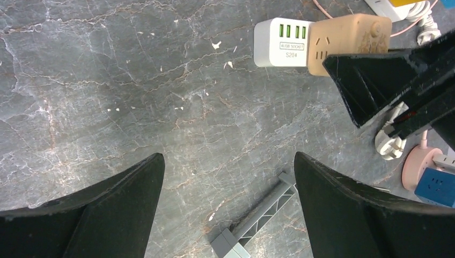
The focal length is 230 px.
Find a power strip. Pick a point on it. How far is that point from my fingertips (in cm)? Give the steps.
Where the fingertips would meet: at (228, 158), depth ≈ 14.9 cm
Power strip: at (281, 33), depth ≈ 24.2 cm
Forward = object depth − fingertip depth = 24.2 − 14.9 = 9.3 cm
Right of the fingertips ≈ 5.5 cm
Down from the fingertips ≈ -11.9 cm
Total distance = √(forward² + right² + down²) = √(9.3² + 5.5² + (-11.9)²) = 16.1 cm
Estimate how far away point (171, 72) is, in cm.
23.0
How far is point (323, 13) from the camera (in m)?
0.303
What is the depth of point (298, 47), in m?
0.251
